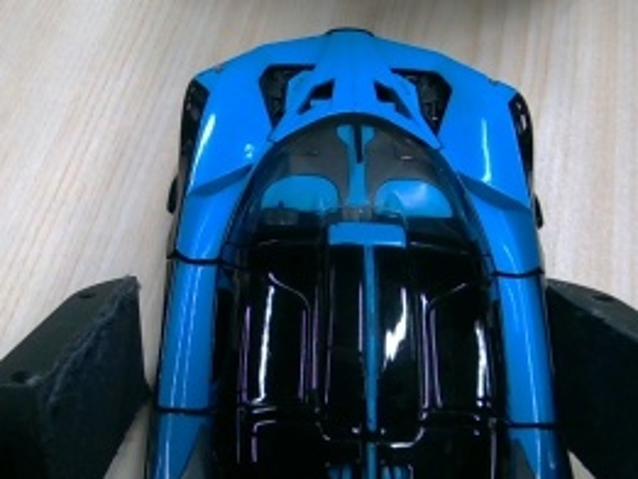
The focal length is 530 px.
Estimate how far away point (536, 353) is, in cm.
7.4
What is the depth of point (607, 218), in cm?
11.7
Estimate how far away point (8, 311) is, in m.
0.11
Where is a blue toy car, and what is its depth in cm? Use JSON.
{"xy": [355, 450], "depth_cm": 6.9}
